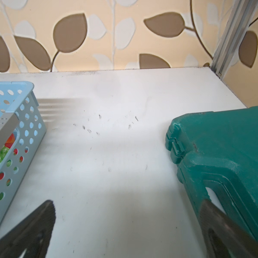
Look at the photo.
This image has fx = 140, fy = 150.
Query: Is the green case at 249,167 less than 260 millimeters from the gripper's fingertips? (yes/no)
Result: Yes
